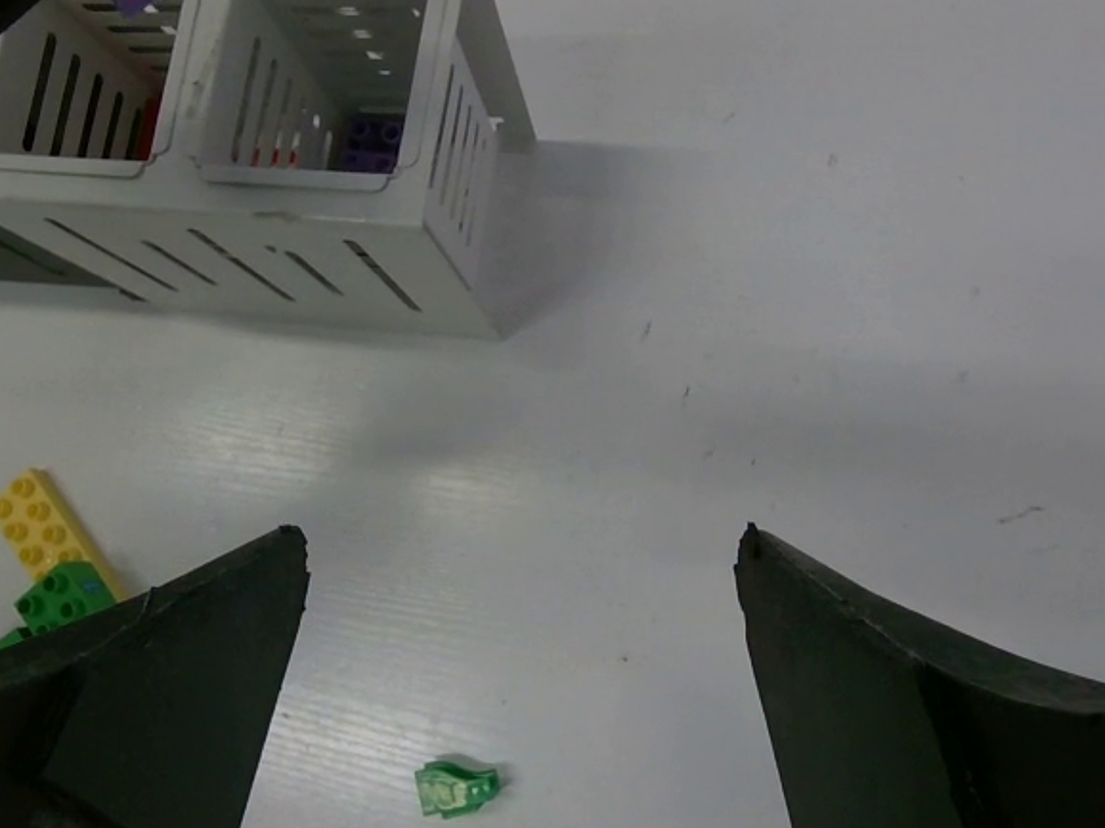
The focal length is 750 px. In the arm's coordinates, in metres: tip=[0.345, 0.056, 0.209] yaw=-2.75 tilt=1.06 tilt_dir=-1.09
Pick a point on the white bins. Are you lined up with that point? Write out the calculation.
White bins: pixel (329, 238)
Spot straight below the gripper: (609, 571)
Gap right in the picture ~ -0.086 m
Gap up in the picture ~ 0.113 m
Picture right, in the arm's axes = (cos(yaw), sin(yaw)) = (cos(-2.75), sin(-2.75)) = (-0.924, -0.382)
Picture up, in the arm's axes = (-sin(yaw), cos(yaw)) = (0.382, -0.924)
Move = gap right * picture right + gap up * picture up = -0.086 * (-0.924, -0.382) + 0.113 * (0.382, -0.924) = (0.123, -0.072) m
Goal = tip + move = (0.345, 0.056) + (0.123, -0.072) = (0.468, -0.016) m
Distance to move = sqrt(0.123**2 + (-0.072)**2) = 0.143 m
Lined up (within 0.02 m)? 0.143 >= 0.02, so no
